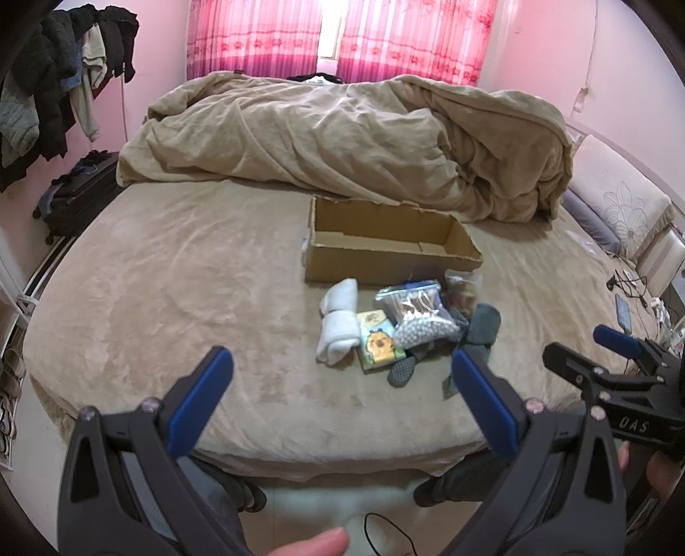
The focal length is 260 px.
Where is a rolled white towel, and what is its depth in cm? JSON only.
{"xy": [338, 327], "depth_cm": 26.7}
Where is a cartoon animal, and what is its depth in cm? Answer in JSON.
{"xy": [379, 342], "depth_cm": 28.0}
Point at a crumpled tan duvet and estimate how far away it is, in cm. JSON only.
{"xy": [351, 141], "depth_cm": 48.2}
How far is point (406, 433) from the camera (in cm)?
24.5
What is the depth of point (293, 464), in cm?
23.0
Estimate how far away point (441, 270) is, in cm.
35.0
